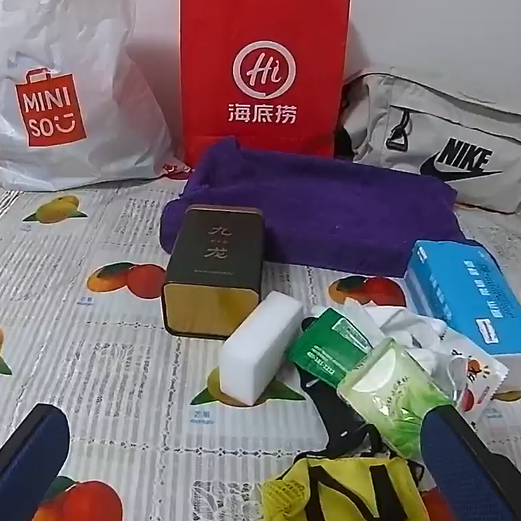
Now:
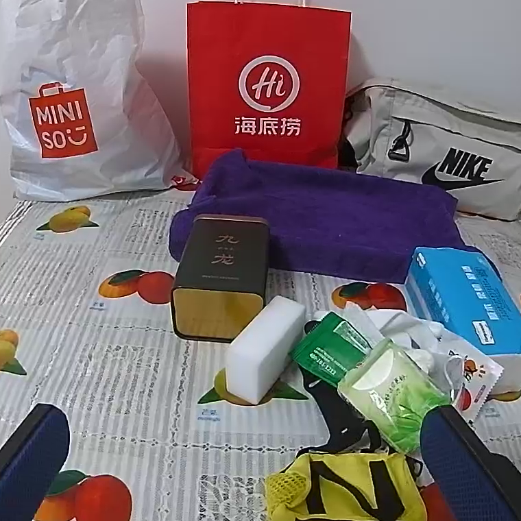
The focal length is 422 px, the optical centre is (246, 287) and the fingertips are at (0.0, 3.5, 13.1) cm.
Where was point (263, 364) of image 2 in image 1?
[259, 364]
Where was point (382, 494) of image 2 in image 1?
[383, 501]
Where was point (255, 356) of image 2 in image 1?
[250, 355]
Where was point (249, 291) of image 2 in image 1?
[243, 286]
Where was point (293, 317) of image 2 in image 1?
[290, 314]
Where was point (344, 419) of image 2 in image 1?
[343, 422]
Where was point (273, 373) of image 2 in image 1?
[268, 372]
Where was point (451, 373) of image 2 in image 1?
[454, 373]
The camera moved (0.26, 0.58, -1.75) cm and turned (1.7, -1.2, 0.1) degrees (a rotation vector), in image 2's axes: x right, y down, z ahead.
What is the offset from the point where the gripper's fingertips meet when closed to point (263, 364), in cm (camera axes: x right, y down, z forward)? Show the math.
In image 1: (259, 364)
Lens distortion: small
Without the rotation = (259, 364) rotated by (-1.7, 1.2, -0.1) degrees = (268, 377)
Shift in y = 377 − 364 = 13 px
Pixels from centre = 377 − 287 = 90 px
Depth = (focal length × move down − pixels from centre × move ahead) ÷ shift = (422 × 0.58 − 90 × (-1.75)) ÷ 13 = (244.76 − (-157.5)) ÷ 13 = 402.26 ÷ 13 = 30.9 cm
Right of the camera ≈ 1.3 cm
Down from the camera ≈ 5.8 cm
From the fingertips = (right, down, depth) − fingertips = (1.3, 5.8, 30.9) − (0.0, 3.5, 13.1) = (1.3, 2.3, 17.8) cm
Between the fingers? no
